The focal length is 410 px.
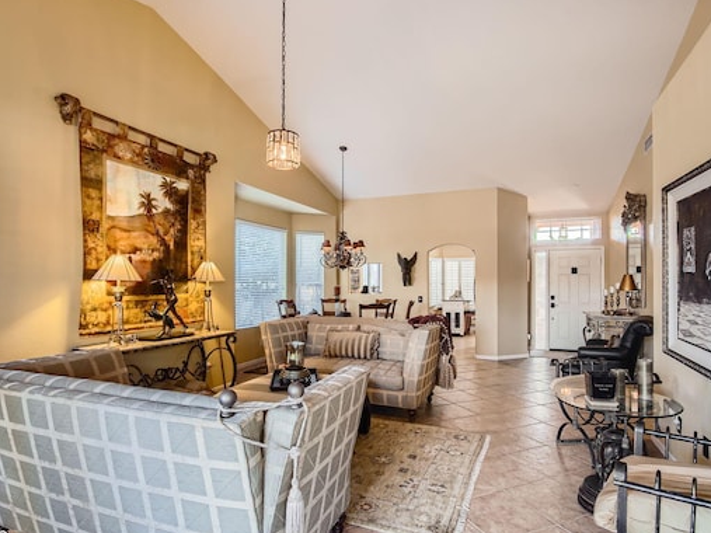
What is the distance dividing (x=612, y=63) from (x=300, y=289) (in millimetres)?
6314

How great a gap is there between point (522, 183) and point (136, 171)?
6.07m

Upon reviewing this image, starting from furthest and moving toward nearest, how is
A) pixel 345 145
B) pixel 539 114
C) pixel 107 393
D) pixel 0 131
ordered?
pixel 345 145, pixel 539 114, pixel 0 131, pixel 107 393

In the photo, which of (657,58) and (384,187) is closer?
(657,58)

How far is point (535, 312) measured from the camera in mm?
8627

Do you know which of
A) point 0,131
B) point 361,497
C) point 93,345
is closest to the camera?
point 361,497

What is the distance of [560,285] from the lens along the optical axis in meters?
8.34

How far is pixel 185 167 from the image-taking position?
5.01 metres

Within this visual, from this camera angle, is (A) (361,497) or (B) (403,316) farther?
(B) (403,316)

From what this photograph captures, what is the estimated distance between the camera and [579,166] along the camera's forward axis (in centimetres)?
640

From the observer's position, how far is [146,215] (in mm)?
4497

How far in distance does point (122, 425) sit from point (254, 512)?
2.08 feet

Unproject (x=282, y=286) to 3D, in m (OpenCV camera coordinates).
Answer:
(-1.48, 0.41, 8.31)

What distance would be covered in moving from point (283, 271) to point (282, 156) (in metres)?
4.52

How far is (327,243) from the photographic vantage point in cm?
662

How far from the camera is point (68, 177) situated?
3753mm

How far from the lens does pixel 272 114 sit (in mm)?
6187

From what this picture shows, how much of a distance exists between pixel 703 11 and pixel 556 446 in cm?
395

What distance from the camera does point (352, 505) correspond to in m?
2.60

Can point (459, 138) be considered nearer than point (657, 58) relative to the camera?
No

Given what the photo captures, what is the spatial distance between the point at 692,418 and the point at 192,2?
581 centimetres

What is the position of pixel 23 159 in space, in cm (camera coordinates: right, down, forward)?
(-275, -89, 340)

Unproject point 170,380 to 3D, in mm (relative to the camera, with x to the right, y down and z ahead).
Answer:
(-2056, 1271, 4551)
